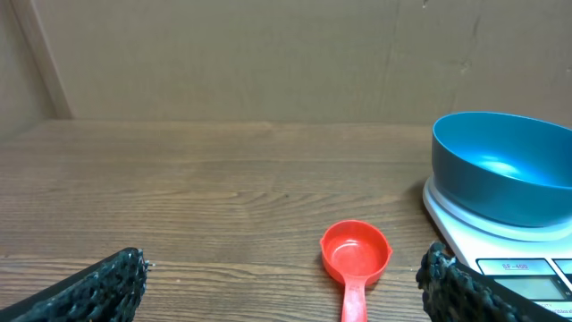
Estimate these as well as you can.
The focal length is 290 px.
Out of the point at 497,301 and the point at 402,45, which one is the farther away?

the point at 402,45

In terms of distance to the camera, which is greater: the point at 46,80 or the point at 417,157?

the point at 46,80

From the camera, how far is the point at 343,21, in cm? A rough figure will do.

around 51 centimetres

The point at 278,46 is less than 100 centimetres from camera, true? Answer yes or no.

yes

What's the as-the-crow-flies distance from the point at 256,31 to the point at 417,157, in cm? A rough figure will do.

around 36 centimetres

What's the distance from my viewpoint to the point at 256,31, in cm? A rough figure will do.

around 53 centimetres

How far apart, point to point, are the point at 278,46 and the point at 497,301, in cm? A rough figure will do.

around 54 centimetres

